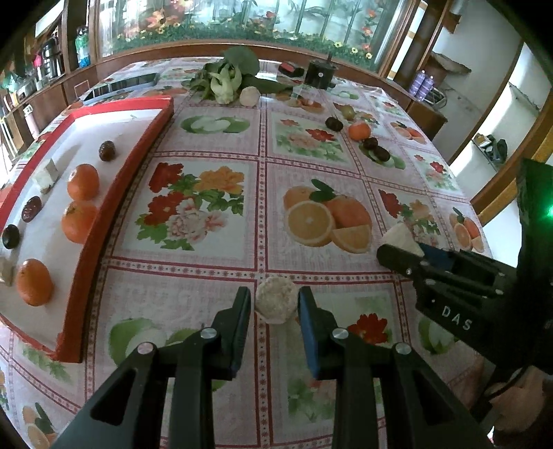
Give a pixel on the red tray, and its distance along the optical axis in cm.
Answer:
(114, 193), 12.6 cm

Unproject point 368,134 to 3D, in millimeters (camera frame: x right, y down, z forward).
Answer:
(135, -147, 253)

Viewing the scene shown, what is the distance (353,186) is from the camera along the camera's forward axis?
213 mm

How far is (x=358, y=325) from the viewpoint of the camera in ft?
0.45

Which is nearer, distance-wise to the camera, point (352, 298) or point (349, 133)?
point (352, 298)

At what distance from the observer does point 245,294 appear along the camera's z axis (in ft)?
0.35

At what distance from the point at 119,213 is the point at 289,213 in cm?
14.5

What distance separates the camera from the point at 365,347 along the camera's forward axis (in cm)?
6.6

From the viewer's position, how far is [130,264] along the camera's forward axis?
0.415 ft

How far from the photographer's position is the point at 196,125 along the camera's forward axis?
0.22 metres

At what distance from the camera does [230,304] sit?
5.09 inches

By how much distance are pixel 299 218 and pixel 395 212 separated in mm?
120

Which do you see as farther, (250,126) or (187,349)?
(250,126)

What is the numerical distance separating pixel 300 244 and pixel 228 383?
4.41 inches

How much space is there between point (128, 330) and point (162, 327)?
0.085 feet

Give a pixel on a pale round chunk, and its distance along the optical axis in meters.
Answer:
[276,298], 0.114 meters

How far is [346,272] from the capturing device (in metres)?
0.16

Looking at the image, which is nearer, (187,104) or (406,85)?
(187,104)

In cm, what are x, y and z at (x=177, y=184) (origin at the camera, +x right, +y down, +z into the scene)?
(-8.4, -4.7, 16.9)
